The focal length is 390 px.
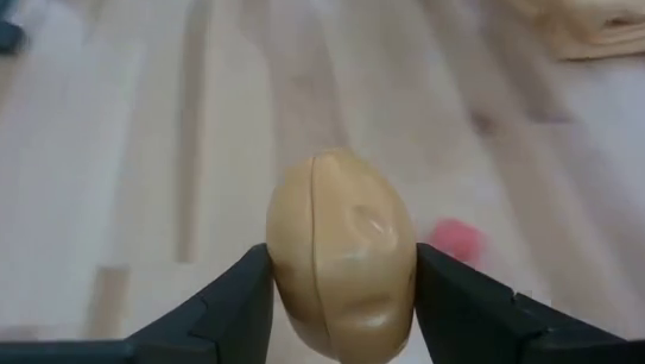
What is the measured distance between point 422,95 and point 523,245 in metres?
0.120

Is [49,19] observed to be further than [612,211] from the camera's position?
Yes

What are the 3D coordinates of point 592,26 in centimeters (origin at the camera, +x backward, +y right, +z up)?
(-29.8, 20.1, 11.5)

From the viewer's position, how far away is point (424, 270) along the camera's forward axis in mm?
93

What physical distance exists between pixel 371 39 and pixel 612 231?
20.7 cm

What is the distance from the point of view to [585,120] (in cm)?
28.2

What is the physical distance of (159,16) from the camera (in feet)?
0.971

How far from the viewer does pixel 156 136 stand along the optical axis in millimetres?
227

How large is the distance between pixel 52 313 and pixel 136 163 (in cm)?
8.7

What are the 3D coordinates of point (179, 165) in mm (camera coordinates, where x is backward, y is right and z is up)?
(-217, -82, 9)

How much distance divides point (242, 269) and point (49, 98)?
226mm

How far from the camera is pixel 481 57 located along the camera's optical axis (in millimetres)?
312

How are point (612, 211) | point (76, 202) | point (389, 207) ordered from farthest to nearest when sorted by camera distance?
1. point (612, 211)
2. point (76, 202)
3. point (389, 207)

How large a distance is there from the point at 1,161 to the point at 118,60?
0.328 ft

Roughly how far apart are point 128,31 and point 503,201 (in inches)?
11.14

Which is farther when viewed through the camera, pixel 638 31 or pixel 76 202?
pixel 638 31

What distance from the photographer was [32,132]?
21.8 centimetres

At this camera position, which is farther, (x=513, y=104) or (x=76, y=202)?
(x=513, y=104)

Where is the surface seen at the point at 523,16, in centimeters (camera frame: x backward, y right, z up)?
(-34.6, 17.4, 14.4)

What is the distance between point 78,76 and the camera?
24.8 centimetres

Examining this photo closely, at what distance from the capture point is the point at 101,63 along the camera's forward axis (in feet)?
0.845

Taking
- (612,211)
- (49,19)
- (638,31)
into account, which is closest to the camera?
(612,211)

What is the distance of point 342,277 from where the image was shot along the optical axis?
0.088m
